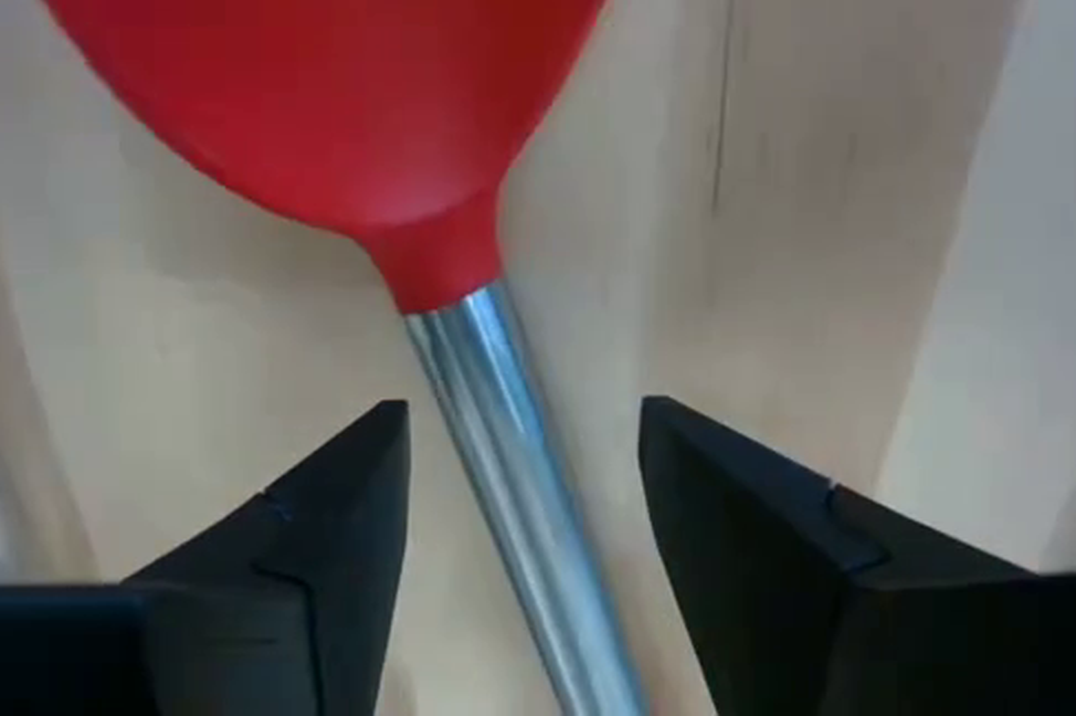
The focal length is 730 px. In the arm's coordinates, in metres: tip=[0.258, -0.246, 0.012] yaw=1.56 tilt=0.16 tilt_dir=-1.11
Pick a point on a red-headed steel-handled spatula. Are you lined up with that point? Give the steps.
Red-headed steel-handled spatula: pixel (363, 100)
Spot straight below the gripper: (544, 389)
Gap right in the image ≈ -0.023 m
Gap up in the image ≈ 0.049 m
Image right, in the arm's axes = (cos(yaw), sin(yaw)) = (cos(1.56), sin(1.56)) = (0.011, 1.000)
Image up, in the arm's axes = (-sin(yaw), cos(yaw)) = (-1.000, 0.011)
Move = gap right × image right + gap up × image up = -0.023 × (0.011, 1.000) + 0.049 × (-1.000, 0.011) = (-0.049, -0.022) m
Goal = tip + move = (0.258, -0.246) + (-0.049, -0.022) = (0.209, -0.268) m
Length of the move = √((-0.049)² + (-0.022)²) = 0.054 m
Lined up (within 0.02 m)? 0.054 ≥ 0.02, so no
